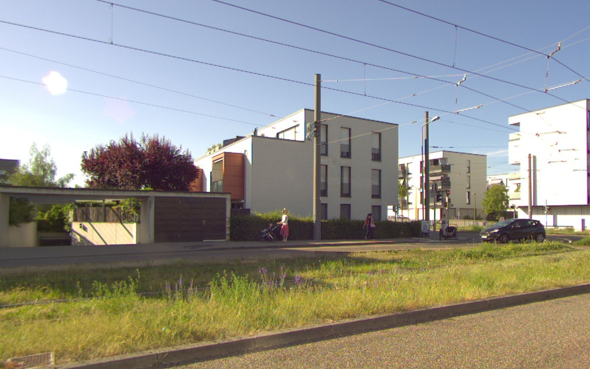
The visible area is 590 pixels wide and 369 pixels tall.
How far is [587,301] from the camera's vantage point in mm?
6673

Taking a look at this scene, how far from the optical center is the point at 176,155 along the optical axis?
2913 centimetres

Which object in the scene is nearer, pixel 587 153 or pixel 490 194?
pixel 587 153

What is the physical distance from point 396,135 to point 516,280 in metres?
28.8

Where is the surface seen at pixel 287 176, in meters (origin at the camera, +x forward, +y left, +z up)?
(29.49, 0.59, 0.50)

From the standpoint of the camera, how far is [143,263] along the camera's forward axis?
1151 cm

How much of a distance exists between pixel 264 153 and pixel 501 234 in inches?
624

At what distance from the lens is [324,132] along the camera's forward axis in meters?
31.6

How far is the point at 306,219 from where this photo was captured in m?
25.7

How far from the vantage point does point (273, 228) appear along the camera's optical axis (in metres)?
23.0

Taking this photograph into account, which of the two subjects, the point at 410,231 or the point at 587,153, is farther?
the point at 587,153

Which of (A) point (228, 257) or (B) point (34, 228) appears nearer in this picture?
(A) point (228, 257)

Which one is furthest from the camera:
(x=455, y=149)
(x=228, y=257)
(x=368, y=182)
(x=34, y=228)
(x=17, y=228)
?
(x=455, y=149)

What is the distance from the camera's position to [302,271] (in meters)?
10.4

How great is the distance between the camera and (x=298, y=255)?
560 inches

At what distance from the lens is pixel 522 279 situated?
7.77 m

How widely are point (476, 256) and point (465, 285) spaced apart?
7.77m

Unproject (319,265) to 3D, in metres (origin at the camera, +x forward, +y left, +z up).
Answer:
(10.93, -0.66, -2.08)

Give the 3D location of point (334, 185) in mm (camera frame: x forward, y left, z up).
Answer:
(31661, -3047, -89)

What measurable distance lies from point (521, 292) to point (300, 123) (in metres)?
24.7

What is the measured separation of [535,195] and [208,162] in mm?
48119

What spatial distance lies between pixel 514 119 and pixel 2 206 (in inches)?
2550

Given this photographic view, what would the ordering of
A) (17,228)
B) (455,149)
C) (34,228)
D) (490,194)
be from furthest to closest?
(455,149)
(490,194)
(34,228)
(17,228)
